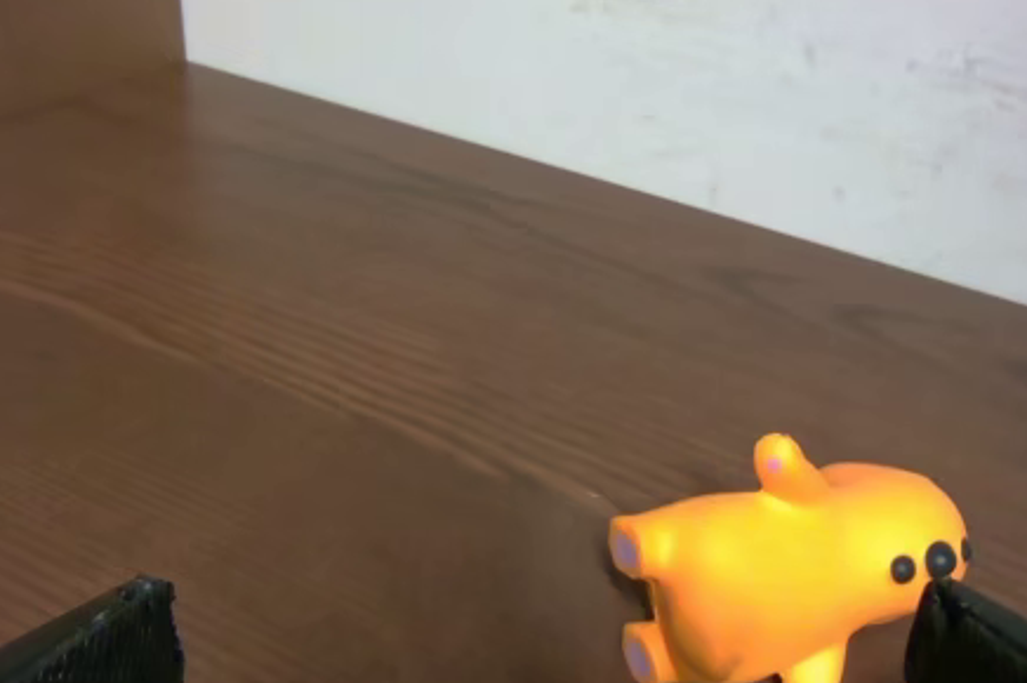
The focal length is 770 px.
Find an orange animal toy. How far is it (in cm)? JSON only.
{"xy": [787, 564], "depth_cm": 24.5}
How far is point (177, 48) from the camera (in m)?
0.69
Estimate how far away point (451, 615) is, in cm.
28.2
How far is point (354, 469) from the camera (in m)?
0.33
